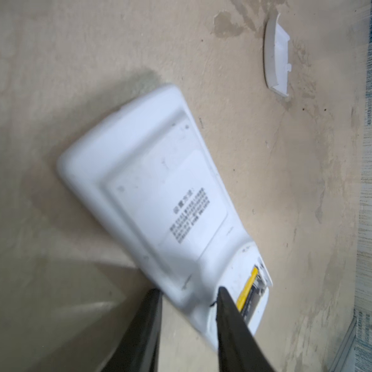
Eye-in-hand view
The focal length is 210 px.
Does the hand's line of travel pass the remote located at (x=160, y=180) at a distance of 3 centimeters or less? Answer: no
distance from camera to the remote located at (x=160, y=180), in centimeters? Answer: roughly 8.1 centimeters
